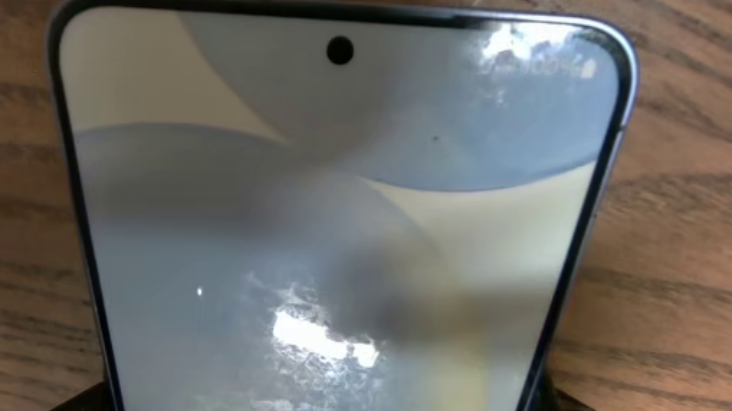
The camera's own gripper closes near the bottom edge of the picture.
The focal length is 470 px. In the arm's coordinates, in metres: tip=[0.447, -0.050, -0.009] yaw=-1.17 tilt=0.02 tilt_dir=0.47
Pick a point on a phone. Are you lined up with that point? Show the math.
Phone: pixel (338, 157)
Spot straight below the gripper: (327, 407)
Error right in the picture ≈ 0.001 m
Error up in the picture ≈ 0.055 m
Picture right, in the arm's axes = (cos(yaw), sin(yaw)) = (cos(-1.17), sin(-1.17)) = (0.390, -0.921)
Picture up, in the arm's axes = (-sin(yaw), cos(yaw)) = (0.921, 0.390)
Move = error right · picture right + error up · picture up = 0.001 · (0.390, -0.921) + 0.055 · (0.921, 0.390) = (0.051, 0.021) m
Target = tip + move = (0.447, -0.050) + (0.051, 0.021) = (0.498, -0.029) m
Distance to move = √(0.051² + 0.021²) = 0.055 m
Lined up (within 0.02 m)? 0.055 ≥ 0.02, so no
